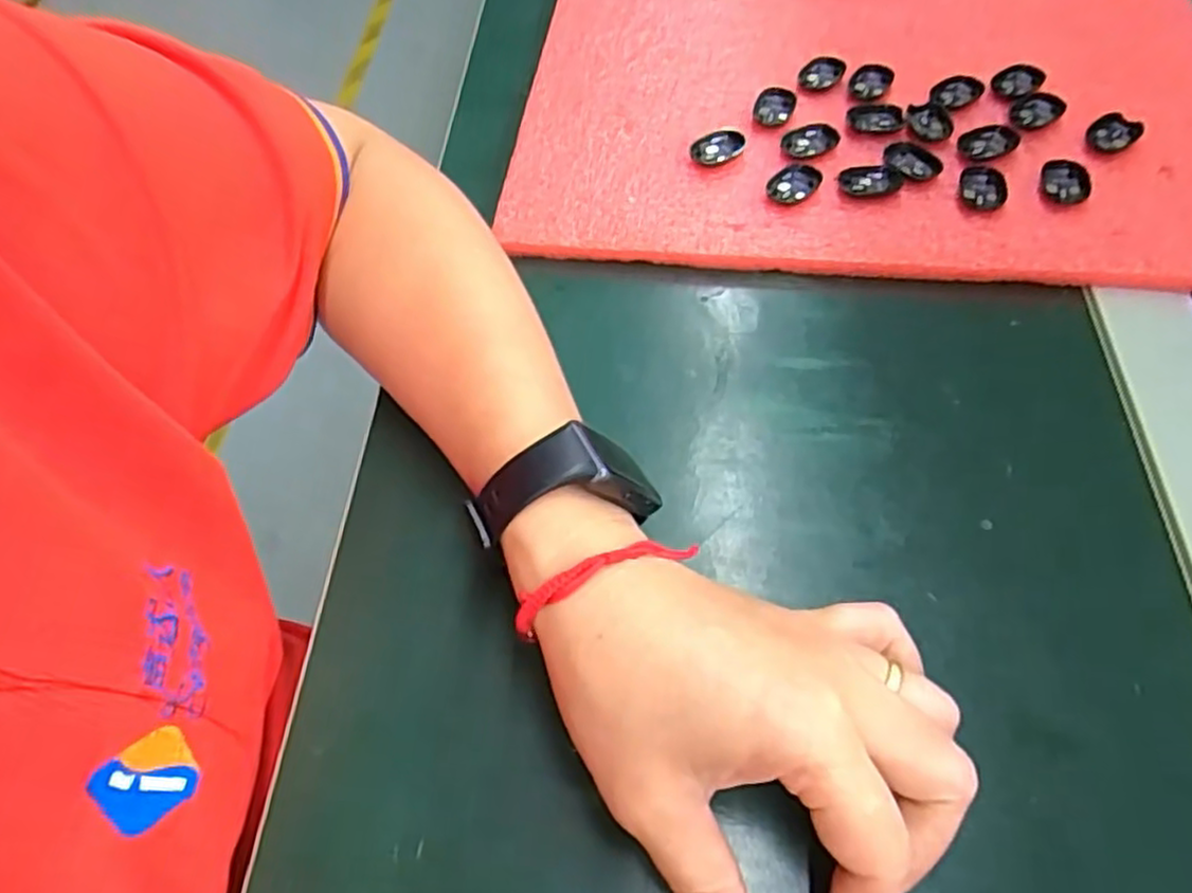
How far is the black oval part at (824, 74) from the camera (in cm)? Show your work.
Endpoints: (798, 74), (844, 74)
Actual span ≈ 2.4 cm
Span in pixels = 844 - 798 = 46 px
Focal length ≈ 760 px
Depth = focal length × actual span / span in pixels = 760 × 2.4 / 46 = 39.7 cm
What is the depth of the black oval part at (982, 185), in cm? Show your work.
Endpoints: (958, 188), (1007, 188)
Actual span ≈ 2.2 cm
Span in pixels = 1007 - 958 = 49 px
Depth = focal length × actual span / span in pixels = 760 × 2.2 / 49 = 34.1 cm
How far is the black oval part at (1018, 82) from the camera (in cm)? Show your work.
Endpoints: (991, 90), (1044, 72)
Actual span ≈ 2.8 cm
Span in pixels = √((1044 - 991)² + (90 - 72)²) = 56 px
Depth = focal length × actual span / span in pixels = 760 × 2.8 / 56 = 38.0 cm
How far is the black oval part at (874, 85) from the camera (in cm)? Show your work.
Endpoints: (847, 82), (892, 82)
Actual span ≈ 2.3 cm
Span in pixels = 892 - 847 = 45 px
Depth = focal length × actual span / span in pixels = 760 × 2.3 / 45 = 38.8 cm
